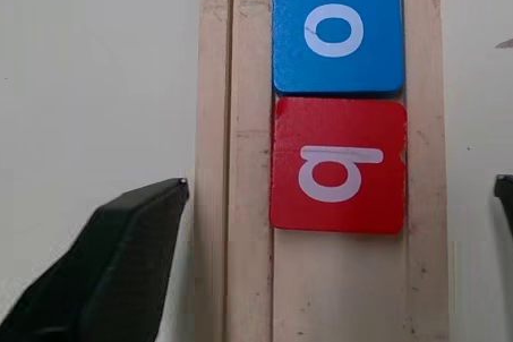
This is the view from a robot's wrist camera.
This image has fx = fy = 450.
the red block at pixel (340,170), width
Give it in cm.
Roughly 3.1 centimetres.
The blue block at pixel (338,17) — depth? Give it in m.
Roughly 0.112 metres.
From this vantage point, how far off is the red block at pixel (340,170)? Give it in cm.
Roughly 10.4 centimetres.
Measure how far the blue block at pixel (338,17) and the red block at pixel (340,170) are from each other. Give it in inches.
Roughly 1.5 inches.
